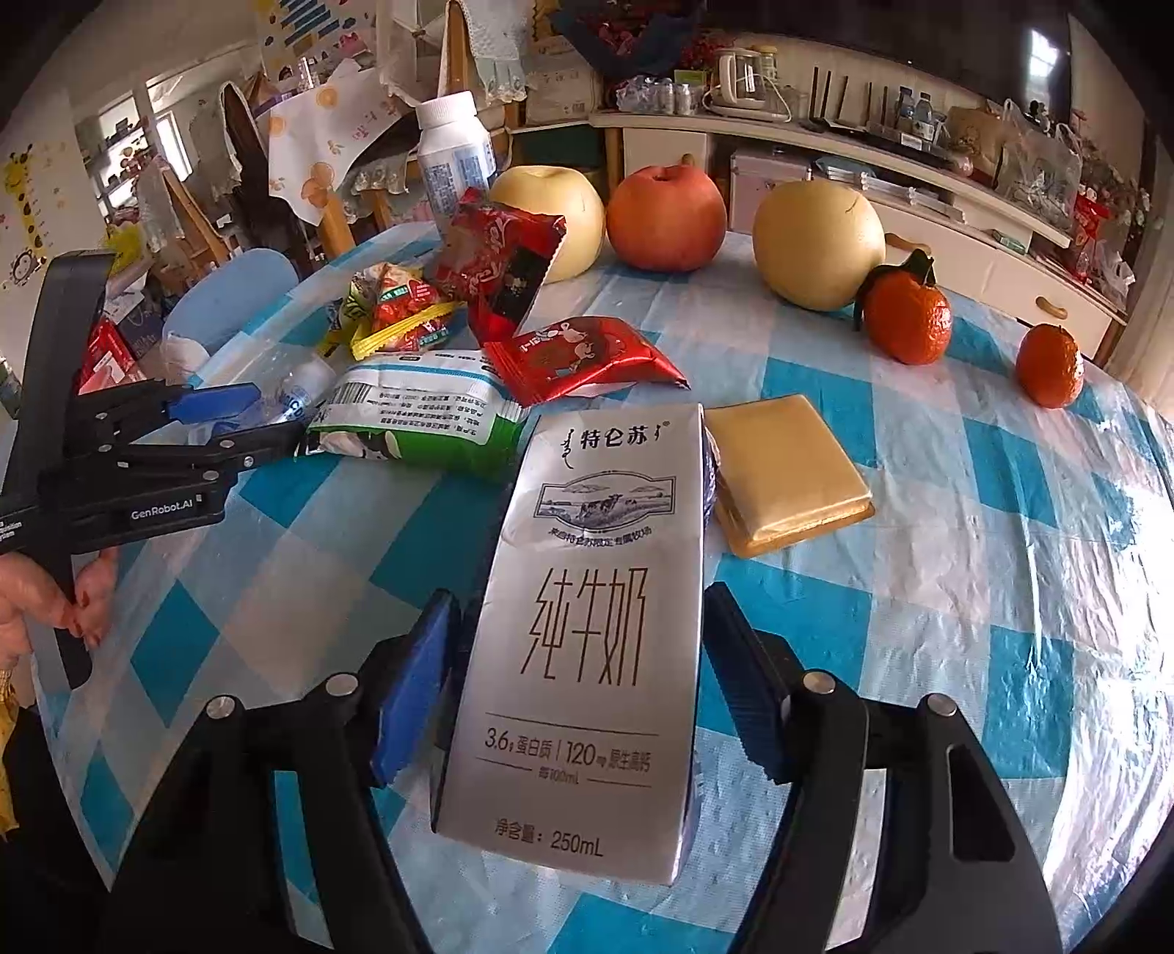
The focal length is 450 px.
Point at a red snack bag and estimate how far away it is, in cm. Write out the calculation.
Pixel: (588, 356)
Endpoints: (495, 368), (656, 349)
Size in pixels = sqrt((656 - 495)^2 + (368 - 349)^2) = 162 px
Real size ≈ 6.6 cm
Depth = focal length * real size / size in pixels = 450 * 6.6 / 162 = 18.3 cm
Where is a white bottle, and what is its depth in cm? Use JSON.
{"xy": [454, 153], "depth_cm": 22.8}
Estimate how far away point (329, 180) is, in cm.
93.1
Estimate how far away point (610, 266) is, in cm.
27.3
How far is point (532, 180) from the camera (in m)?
0.216
